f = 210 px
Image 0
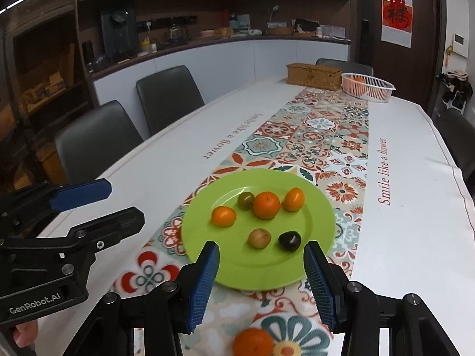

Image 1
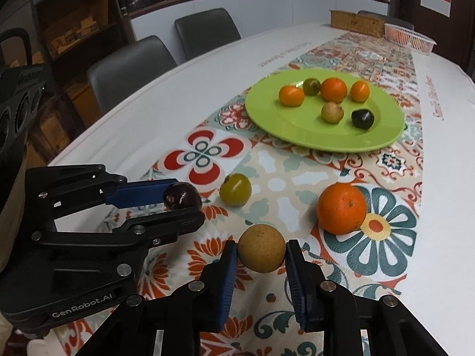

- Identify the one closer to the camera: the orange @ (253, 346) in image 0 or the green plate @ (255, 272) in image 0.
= orange
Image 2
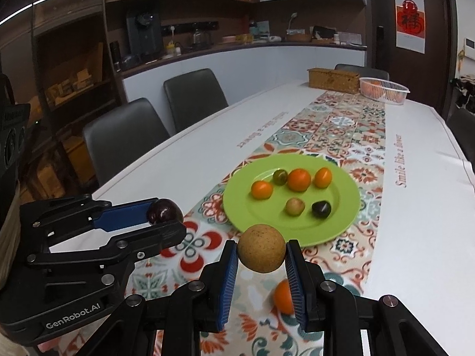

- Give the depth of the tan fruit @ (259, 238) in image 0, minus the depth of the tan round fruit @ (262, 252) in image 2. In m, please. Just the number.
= 0.158
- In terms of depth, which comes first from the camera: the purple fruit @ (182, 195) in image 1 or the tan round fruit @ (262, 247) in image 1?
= tan round fruit
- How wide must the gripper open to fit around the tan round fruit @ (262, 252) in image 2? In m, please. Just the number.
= 0.026
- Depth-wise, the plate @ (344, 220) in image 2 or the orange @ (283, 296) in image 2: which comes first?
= orange
